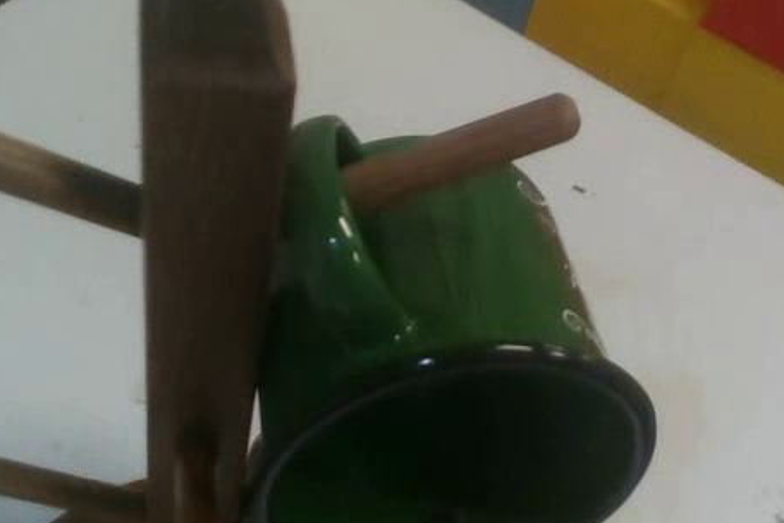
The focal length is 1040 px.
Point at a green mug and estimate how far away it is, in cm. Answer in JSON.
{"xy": [432, 369], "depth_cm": 20.3}
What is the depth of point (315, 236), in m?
0.202
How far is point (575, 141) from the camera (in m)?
0.647
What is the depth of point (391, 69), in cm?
63.8
